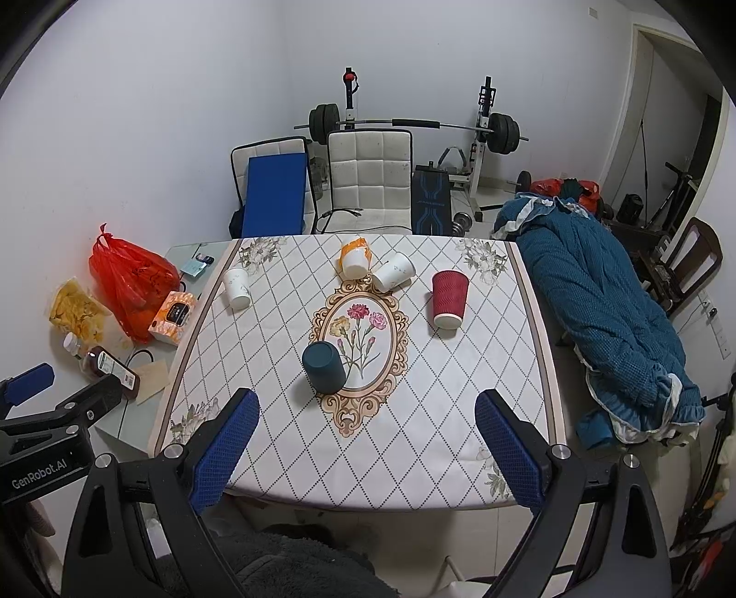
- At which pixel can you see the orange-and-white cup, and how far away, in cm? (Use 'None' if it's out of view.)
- (355, 258), 65.9 centimetres
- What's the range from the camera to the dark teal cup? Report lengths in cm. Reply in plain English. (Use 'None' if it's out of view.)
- Depth: 45.8 centimetres.
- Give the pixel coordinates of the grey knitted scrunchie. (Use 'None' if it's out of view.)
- None
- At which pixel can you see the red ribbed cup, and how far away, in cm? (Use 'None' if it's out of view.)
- (450, 299), 57.0 centimetres
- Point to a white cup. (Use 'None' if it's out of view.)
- (393, 272)
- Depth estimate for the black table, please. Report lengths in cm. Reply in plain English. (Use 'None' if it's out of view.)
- None
